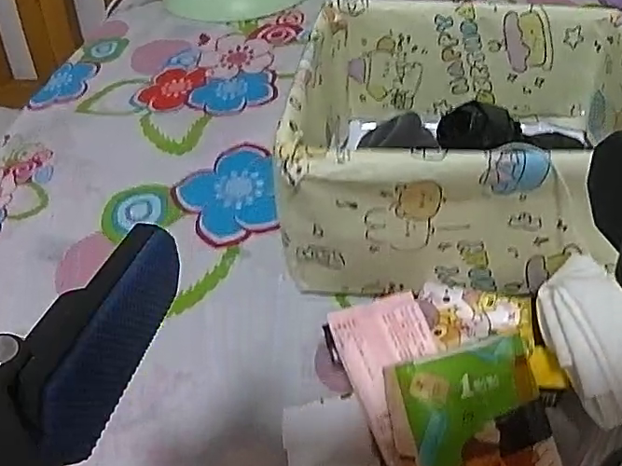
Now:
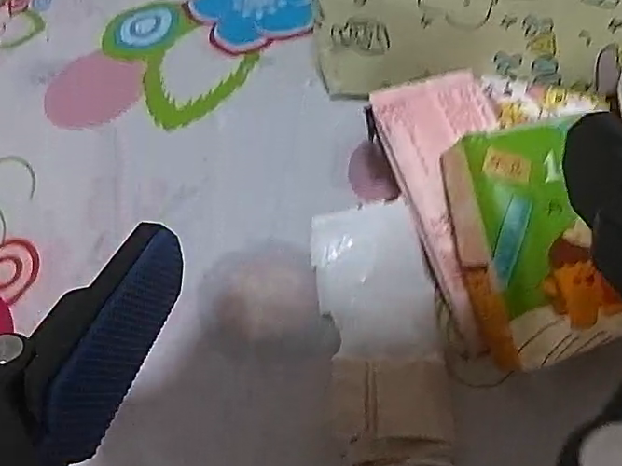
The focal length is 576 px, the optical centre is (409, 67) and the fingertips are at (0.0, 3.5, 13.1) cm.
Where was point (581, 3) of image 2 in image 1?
[508, 228]
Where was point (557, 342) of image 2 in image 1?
out of view
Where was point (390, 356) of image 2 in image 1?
out of view
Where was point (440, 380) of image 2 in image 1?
out of view
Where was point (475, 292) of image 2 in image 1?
out of view
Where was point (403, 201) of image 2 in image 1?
[355, 399]
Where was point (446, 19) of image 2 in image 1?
[390, 246]
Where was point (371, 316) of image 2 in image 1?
out of view
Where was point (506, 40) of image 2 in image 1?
[444, 258]
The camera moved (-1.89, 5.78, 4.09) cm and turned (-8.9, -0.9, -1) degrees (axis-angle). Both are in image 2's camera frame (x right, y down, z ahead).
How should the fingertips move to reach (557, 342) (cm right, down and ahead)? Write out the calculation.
In image 1: out of view, so can't triangulate
Estimated depth ≈ 14.0 cm
Right of the camera ≈ 4.0 cm
Down from the camera ≈ 7.5 cm
From the fingertips = (right, down, depth) - fingertips = (4.0, 7.5, 14.0) - (0.0, 3.5, 13.1) = (4.0, 4.0, 0.9) cm
Between the fingers? no
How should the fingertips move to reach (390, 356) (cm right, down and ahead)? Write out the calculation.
In image 1: out of view, so can't triangulate
Estimated depth ≈ 14.6 cm
Right of the camera ≈ -0.5 cm
Down from the camera ≈ 8.1 cm
From the fingertips = (right, down, depth) - fingertips = (-0.5, 8.1, 14.6) - (0.0, 3.5, 13.1) = (-0.5, 4.6, 1.5) cm
Between the fingers? no
